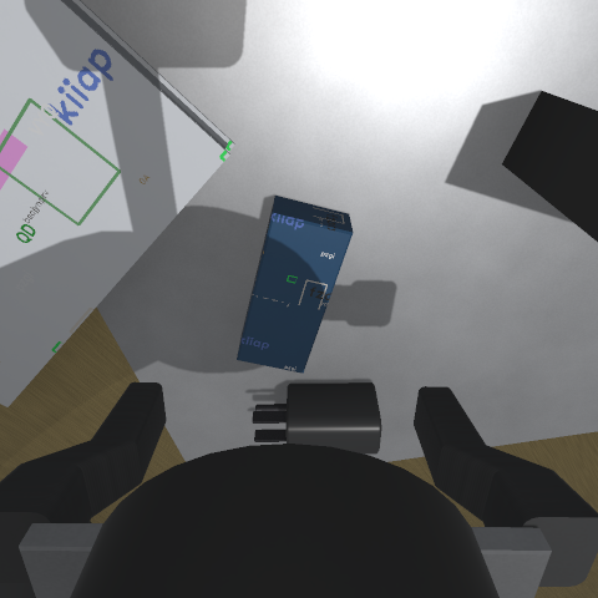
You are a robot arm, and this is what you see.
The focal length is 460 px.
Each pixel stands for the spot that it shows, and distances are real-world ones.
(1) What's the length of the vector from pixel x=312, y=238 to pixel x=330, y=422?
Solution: 86 millimeters
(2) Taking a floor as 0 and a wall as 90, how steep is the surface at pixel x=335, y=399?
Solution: 90 degrees
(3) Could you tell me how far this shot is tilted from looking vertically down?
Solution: 33 degrees
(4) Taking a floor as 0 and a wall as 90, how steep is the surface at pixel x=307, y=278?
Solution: 0 degrees
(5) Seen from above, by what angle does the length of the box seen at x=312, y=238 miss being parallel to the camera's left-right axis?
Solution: 75 degrees
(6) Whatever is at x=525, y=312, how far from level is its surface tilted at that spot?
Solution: 0 degrees
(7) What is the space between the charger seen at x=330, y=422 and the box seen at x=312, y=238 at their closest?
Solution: 19 millimeters
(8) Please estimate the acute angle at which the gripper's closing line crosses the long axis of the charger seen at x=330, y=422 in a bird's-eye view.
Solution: 3 degrees
